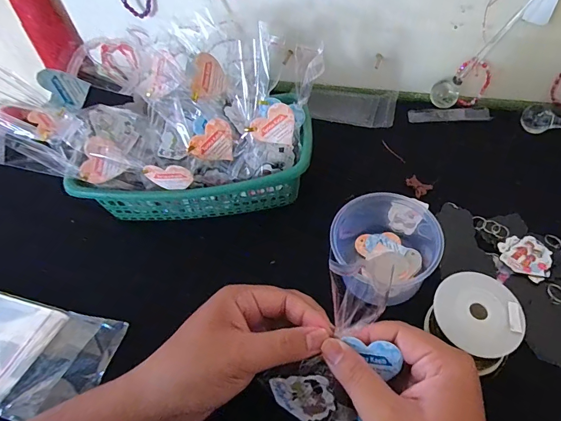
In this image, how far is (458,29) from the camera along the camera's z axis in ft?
1.441

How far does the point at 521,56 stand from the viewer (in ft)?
1.446

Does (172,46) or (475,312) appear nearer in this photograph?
(475,312)

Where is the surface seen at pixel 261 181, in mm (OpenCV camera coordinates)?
(-16, -30, 384)

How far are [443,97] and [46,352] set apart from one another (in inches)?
20.85

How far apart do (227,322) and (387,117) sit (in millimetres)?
354

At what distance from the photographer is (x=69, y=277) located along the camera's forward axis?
65.5 centimetres

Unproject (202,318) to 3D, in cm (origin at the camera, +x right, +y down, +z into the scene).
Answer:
(-5.2, 7.5, 28.0)

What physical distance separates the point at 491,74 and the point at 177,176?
0.427m

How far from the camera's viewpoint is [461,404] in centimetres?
20.5

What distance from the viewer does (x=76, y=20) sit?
0.618m

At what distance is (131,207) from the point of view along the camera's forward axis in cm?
41.7

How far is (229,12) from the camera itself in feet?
1.686

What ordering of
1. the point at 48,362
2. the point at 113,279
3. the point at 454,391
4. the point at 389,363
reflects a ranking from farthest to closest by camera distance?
1. the point at 113,279
2. the point at 48,362
3. the point at 389,363
4. the point at 454,391

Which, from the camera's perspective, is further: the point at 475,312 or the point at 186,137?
the point at 186,137

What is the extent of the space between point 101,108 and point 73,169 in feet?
0.218

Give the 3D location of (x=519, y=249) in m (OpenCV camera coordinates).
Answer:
(0.238, 0.039, 0.341)

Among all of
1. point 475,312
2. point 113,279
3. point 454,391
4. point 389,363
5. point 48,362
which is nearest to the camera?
point 454,391

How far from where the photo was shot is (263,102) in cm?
38.6

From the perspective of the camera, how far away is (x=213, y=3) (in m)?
0.505

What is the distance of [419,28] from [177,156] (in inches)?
13.82

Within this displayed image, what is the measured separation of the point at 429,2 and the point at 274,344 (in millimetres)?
439

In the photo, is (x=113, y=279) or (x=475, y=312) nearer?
(x=475, y=312)
